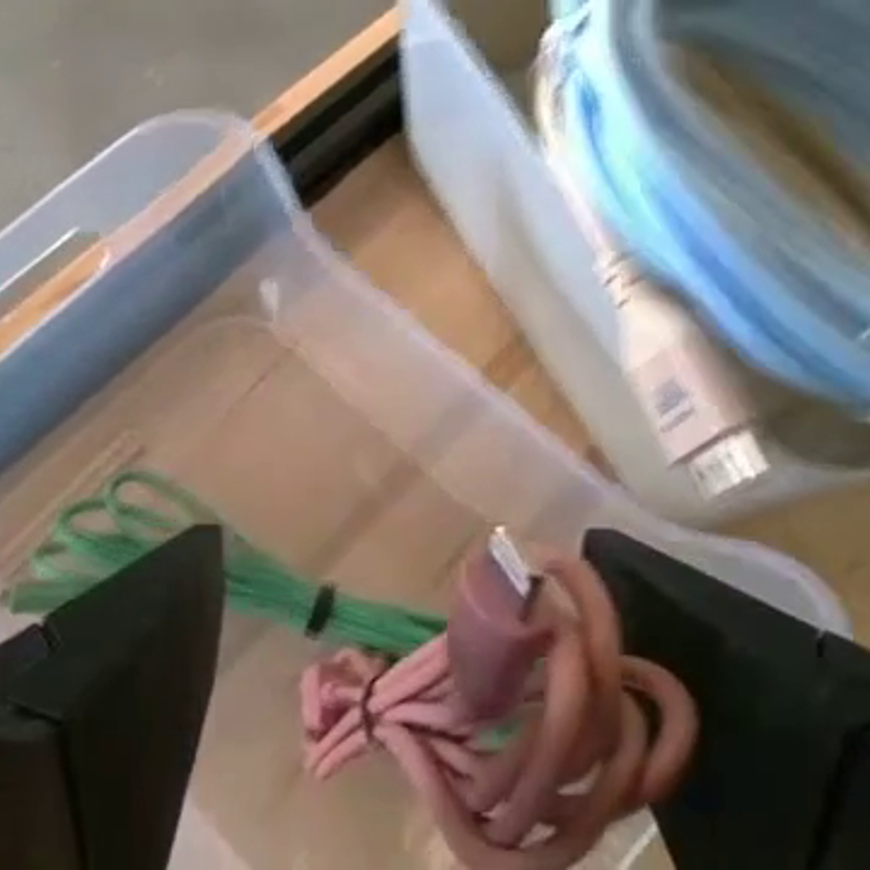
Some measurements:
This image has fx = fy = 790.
In the left-right direction, how far is the box near (155, 337) from the fingers? (Unit: centimeters) Just the number. Count right as positive. Answer: -6.8
How far is it, along the gripper's heading, from the fingertips to the box near (155, 337)? (Unit: centimeters) Just the number. Answer: 14.8
